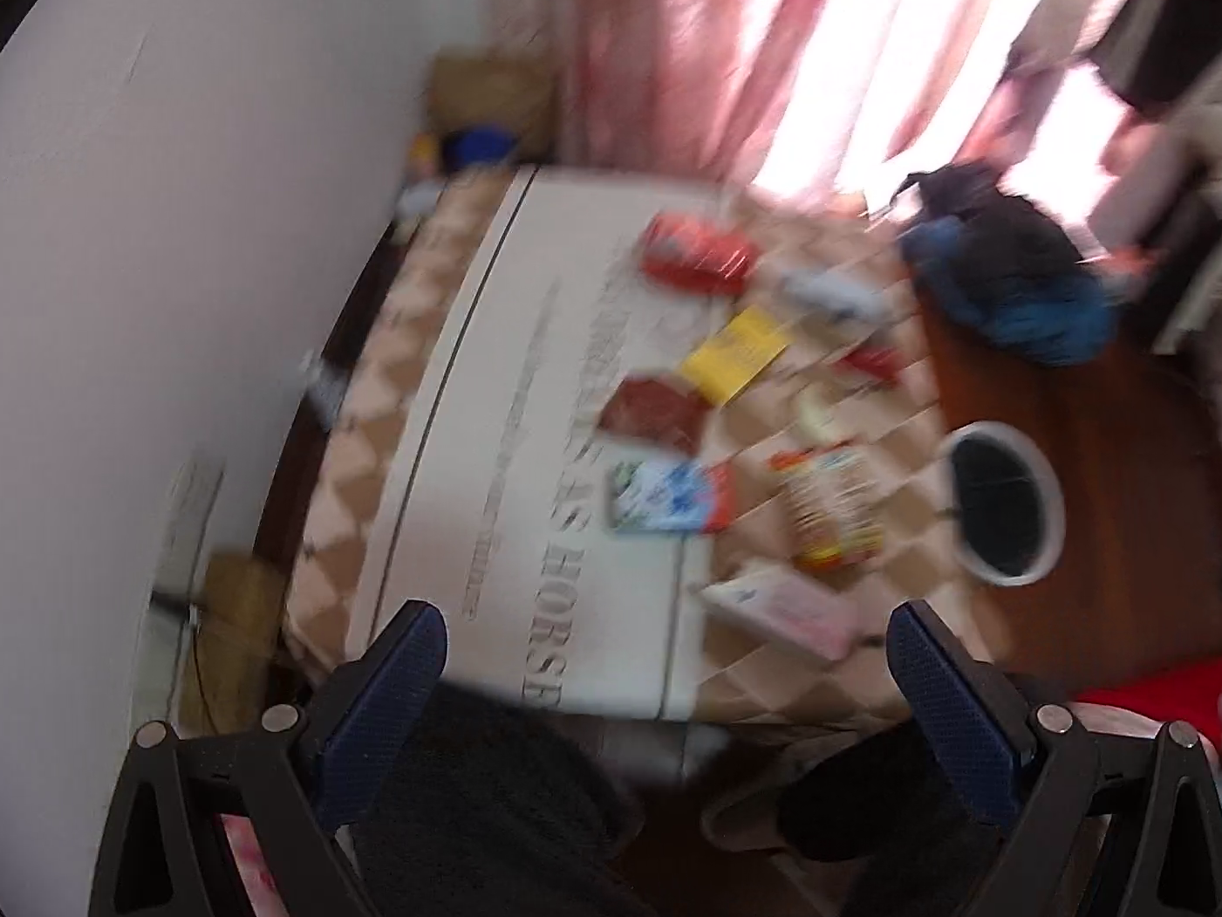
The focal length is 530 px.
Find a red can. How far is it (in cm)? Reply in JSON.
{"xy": [697, 256], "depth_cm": 45.8}
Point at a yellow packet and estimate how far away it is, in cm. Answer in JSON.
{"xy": [734, 353], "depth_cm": 46.4}
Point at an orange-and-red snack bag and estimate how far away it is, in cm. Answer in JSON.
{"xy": [832, 506], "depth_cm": 41.1}
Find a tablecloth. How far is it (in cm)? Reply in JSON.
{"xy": [503, 414], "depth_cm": 42.5}
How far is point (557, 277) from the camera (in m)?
0.50
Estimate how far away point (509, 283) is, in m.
0.49
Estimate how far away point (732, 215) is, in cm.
57.2
